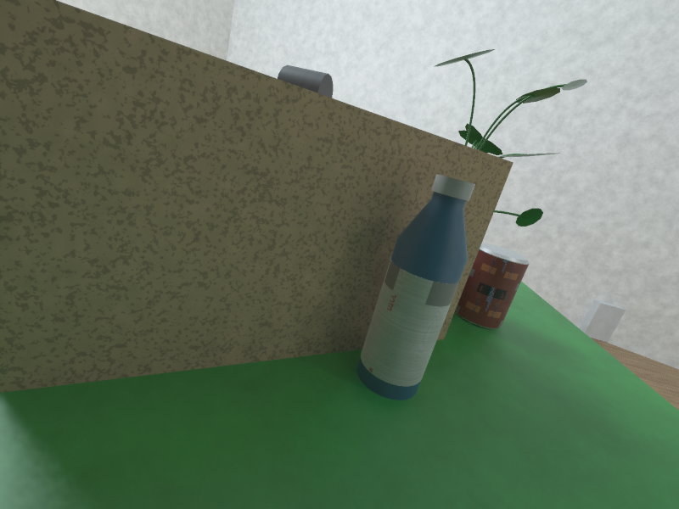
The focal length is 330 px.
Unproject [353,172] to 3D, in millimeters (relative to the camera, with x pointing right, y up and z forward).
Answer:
(11, 65, 263)

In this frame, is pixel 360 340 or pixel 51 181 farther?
pixel 360 340

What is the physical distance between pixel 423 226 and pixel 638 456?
0.287m

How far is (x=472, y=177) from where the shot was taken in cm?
33.0

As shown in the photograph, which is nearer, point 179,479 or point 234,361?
point 179,479

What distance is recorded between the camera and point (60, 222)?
0.185 meters

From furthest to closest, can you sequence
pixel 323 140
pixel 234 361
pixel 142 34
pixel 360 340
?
1. pixel 360 340
2. pixel 234 361
3. pixel 323 140
4. pixel 142 34

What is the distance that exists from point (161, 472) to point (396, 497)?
137 mm

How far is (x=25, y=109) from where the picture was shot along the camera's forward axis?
0.531 ft

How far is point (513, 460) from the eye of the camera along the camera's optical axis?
0.834 feet

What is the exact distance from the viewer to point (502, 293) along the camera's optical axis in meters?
0.457

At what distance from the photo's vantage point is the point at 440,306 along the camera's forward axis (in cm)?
26.2

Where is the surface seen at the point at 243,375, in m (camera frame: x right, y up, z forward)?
(-0.078, -0.098, 0.269)

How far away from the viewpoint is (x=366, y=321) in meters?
0.335

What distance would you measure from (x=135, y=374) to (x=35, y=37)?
20.6 cm

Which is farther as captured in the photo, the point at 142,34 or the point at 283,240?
the point at 283,240

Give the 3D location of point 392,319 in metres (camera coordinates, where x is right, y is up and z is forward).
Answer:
(0.043, -0.053, 0.270)

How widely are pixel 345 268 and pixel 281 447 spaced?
0.477 feet

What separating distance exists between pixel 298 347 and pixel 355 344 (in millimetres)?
65

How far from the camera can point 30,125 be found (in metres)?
0.165

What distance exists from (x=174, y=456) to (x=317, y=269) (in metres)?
0.157

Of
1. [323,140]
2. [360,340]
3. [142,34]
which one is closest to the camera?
[142,34]

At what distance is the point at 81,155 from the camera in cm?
17.9
